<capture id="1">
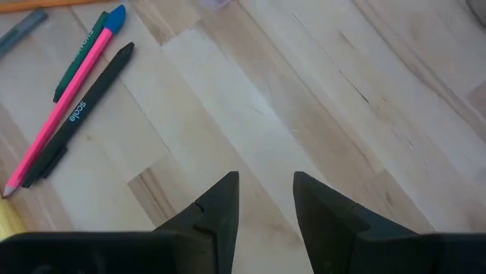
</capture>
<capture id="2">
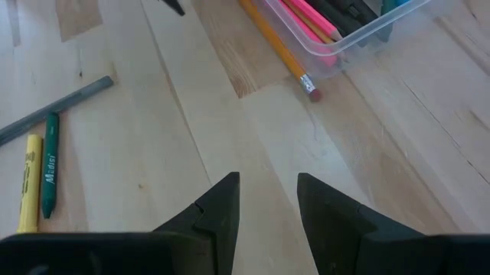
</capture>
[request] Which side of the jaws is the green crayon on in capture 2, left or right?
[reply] left
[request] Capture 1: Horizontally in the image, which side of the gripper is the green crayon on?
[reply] left
